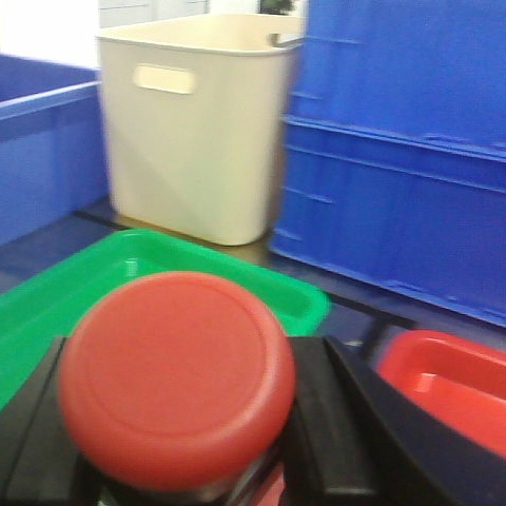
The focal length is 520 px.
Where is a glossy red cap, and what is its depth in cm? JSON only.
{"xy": [177, 373], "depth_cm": 8.5}
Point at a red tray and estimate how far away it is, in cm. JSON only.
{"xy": [472, 385], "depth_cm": 42.9}
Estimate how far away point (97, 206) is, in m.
0.740
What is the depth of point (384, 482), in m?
0.080
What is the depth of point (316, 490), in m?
0.081
